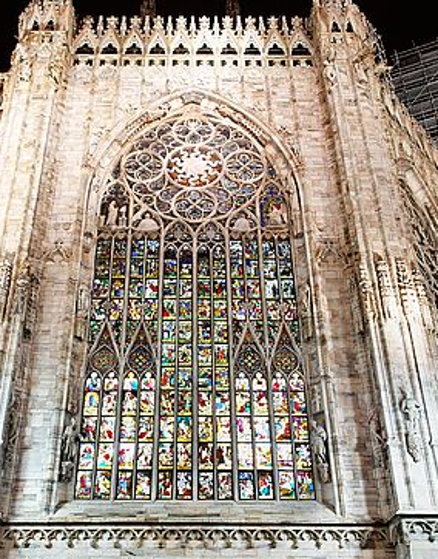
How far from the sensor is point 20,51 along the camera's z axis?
23911 millimetres

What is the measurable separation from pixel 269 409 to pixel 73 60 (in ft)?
49.6

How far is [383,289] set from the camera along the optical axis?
17934 mm

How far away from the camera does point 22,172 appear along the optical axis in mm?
20301

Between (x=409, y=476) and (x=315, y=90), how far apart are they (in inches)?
578

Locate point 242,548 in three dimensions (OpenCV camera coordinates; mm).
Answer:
(560, 6324, 15124)

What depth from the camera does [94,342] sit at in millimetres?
19176

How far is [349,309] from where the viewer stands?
62.6 feet

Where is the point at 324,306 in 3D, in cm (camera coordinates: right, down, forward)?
(308, 79, 1916)

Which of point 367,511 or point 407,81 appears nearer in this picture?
point 367,511

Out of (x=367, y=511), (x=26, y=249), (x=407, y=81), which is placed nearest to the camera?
(x=367, y=511)

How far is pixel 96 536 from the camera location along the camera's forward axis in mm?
15137

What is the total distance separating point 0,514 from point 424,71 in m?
30.9

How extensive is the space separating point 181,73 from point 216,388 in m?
12.4

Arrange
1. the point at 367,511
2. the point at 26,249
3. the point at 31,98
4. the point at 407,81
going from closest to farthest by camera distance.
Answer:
the point at 367,511 < the point at 26,249 < the point at 31,98 < the point at 407,81

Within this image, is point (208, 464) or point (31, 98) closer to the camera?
point (208, 464)

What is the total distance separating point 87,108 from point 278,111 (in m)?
6.69

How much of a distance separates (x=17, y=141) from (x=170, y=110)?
5.79 metres

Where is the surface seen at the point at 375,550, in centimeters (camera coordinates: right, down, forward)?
(368, 637, 1503)

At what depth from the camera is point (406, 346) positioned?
1695 cm

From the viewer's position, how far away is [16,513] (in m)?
15.5

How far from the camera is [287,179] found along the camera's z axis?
22.5 m
